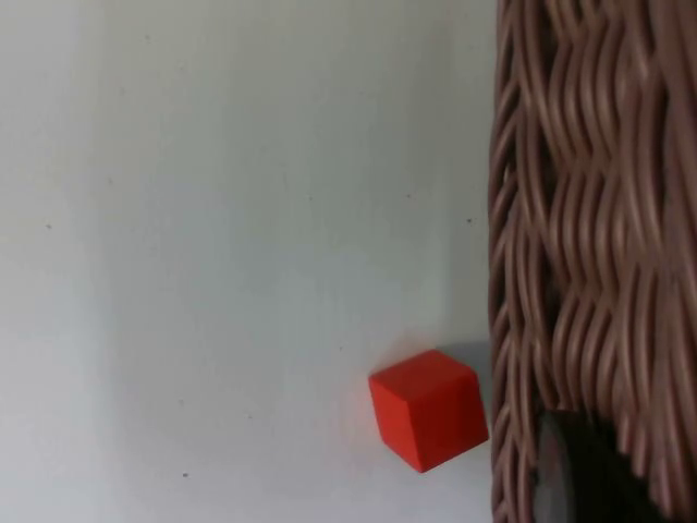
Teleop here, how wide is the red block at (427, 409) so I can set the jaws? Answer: The red block at (427, 409): about 4.1 centimeters.
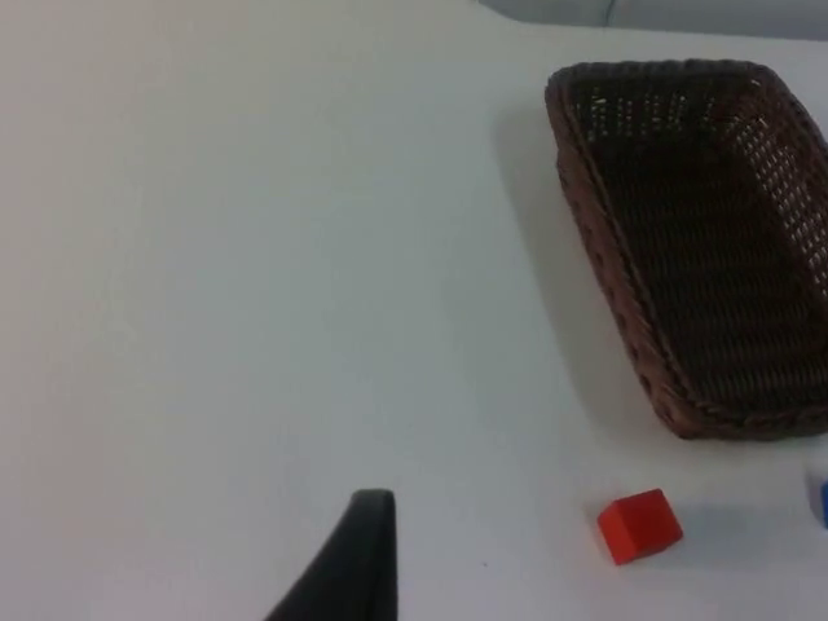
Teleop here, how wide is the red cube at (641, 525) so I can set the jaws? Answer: The red cube at (641, 525): about 4.0 centimeters.
